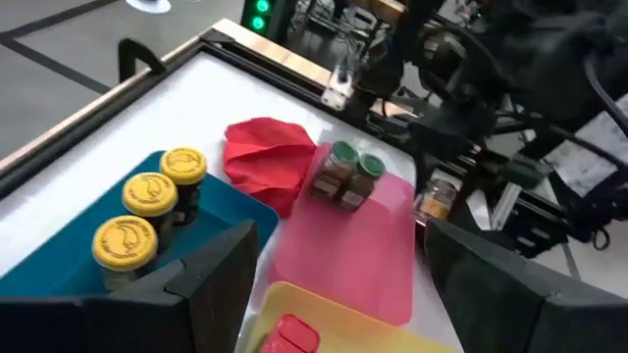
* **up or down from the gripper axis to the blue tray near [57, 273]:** down
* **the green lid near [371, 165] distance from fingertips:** 38cm
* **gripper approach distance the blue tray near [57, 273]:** 18cm
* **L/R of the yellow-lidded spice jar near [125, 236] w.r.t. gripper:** left
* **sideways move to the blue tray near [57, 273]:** left 28cm
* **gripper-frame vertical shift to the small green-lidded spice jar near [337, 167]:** down 9cm
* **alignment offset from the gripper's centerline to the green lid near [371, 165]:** right 7cm, then down 9cm
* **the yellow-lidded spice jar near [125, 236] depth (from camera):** 29cm
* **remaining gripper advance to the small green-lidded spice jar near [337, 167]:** 36cm
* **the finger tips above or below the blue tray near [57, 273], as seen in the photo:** above
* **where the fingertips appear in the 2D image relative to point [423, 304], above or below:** above
